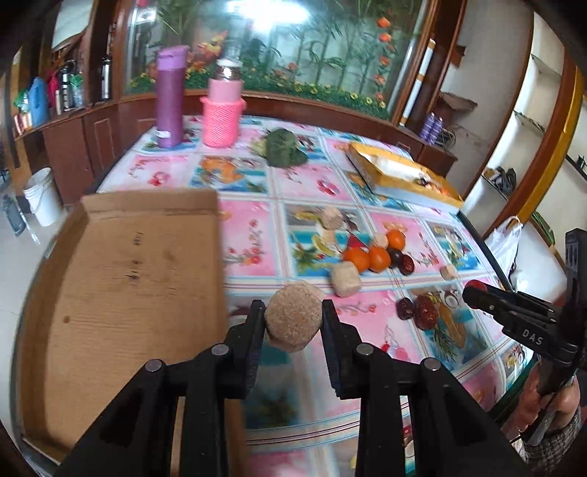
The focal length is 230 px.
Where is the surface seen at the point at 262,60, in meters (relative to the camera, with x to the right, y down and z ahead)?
(-0.170, -1.067, 0.954)

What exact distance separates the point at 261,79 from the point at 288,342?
4.568 feet

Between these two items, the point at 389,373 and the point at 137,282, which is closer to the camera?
the point at 389,373

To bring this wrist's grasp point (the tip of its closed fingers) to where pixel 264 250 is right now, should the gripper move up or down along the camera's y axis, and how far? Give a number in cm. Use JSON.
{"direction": "up", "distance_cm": 3.1}

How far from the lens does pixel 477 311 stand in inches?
10.33

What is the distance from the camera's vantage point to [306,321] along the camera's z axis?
0.109 m

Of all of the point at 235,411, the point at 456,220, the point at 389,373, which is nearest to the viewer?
the point at 389,373

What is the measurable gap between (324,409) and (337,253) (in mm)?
185

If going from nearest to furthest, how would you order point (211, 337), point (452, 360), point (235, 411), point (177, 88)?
point (235, 411) < point (211, 337) < point (452, 360) < point (177, 88)

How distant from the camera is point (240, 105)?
376 mm

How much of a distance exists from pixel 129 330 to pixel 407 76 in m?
1.748

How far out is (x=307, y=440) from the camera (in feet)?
0.427

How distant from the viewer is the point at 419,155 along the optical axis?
1.311 meters

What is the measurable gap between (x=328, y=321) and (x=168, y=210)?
252 mm

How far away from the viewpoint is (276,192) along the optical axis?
0.343 meters

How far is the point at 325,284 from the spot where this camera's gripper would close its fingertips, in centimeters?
12.1

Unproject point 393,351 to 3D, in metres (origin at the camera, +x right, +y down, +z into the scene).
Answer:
(0.105, 0.109, 0.201)

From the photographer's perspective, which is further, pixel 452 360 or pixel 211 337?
pixel 452 360

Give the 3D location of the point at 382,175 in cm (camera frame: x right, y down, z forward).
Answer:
(16.6, -13.3, 37.9)

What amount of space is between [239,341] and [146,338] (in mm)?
133

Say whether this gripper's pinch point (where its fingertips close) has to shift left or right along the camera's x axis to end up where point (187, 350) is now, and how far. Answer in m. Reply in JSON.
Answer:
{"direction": "left", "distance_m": 0.088}

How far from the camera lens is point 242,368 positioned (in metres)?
0.072

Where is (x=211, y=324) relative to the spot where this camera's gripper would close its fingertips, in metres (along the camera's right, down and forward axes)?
(-0.072, 0.035, 0.053)

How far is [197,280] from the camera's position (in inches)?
8.25

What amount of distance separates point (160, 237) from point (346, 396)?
0.811ft

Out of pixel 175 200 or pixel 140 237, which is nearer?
pixel 140 237

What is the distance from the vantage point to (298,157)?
43.9 cm
